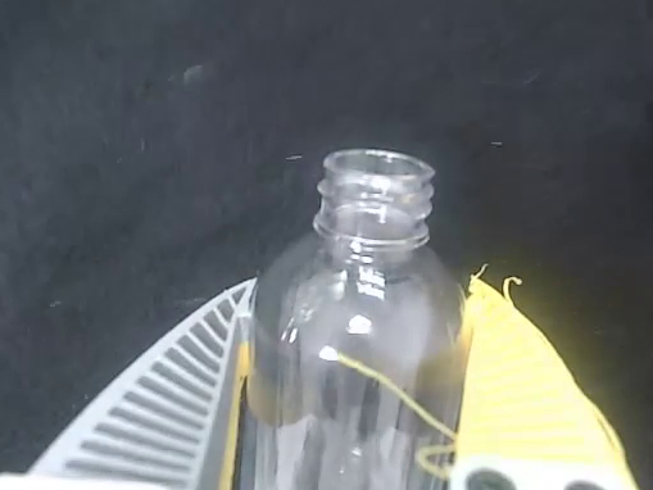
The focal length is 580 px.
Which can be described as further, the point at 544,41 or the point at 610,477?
the point at 544,41

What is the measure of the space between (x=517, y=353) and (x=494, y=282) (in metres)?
0.054

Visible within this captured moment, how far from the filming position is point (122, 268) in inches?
6.51

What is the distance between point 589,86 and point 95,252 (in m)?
0.138

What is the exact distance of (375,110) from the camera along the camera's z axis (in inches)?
5.85

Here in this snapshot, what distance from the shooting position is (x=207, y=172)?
0.156m

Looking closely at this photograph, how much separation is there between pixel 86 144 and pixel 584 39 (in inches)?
5.12

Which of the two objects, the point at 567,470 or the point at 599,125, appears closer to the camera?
the point at 567,470

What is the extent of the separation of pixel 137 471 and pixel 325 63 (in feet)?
0.338

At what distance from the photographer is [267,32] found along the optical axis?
0.476 feet

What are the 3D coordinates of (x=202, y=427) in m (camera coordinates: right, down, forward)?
(-0.019, 0.028, 0.091)

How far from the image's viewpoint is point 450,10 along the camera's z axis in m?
0.141

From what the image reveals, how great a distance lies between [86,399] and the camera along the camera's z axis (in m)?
0.177

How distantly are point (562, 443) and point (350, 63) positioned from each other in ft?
0.328

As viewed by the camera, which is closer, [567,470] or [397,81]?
[567,470]

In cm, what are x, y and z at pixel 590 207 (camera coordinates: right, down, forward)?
(6.9, -1.0, 15.1)

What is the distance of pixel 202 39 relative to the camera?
0.147 meters

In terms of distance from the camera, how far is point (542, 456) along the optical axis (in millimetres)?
84

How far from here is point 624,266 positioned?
0.509 feet

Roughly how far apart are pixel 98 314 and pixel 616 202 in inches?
5.72

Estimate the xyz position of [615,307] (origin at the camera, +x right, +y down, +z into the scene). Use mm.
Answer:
(79, 17, 158)
